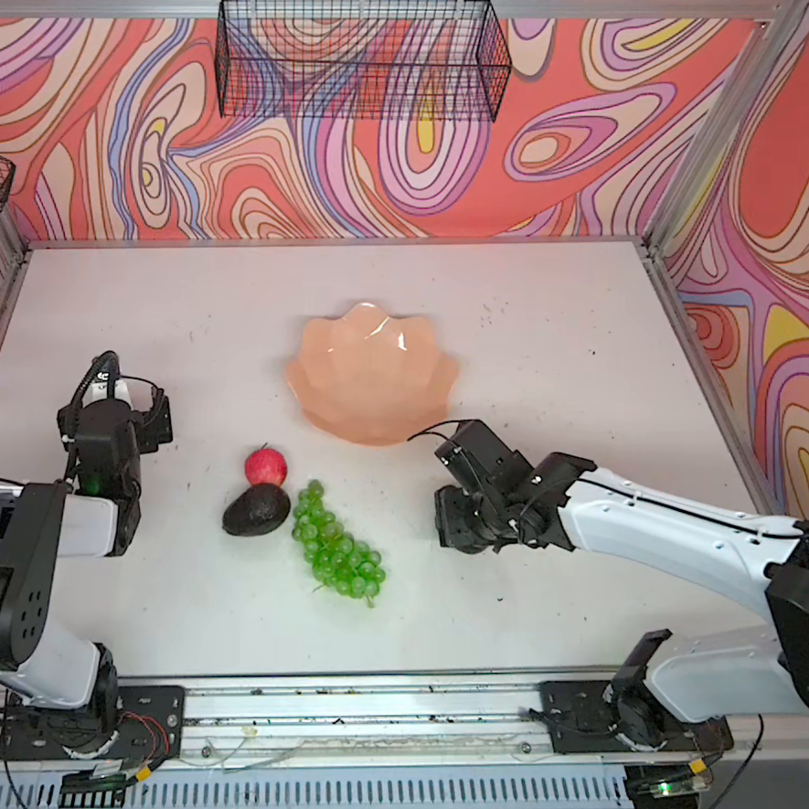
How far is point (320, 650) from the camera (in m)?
0.81
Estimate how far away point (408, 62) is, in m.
1.02
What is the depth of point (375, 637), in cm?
82.1
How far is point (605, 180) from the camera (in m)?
1.19
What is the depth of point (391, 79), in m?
1.04
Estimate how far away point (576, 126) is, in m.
1.11
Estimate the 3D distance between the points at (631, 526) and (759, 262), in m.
0.66
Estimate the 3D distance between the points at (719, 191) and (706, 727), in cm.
78.9
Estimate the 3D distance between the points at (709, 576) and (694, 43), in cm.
81.9
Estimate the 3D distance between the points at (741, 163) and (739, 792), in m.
0.84
